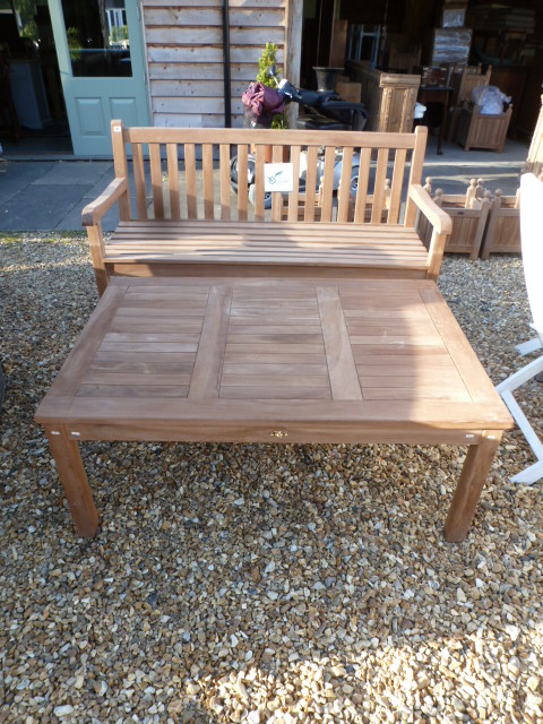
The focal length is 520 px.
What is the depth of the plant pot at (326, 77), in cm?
593.0
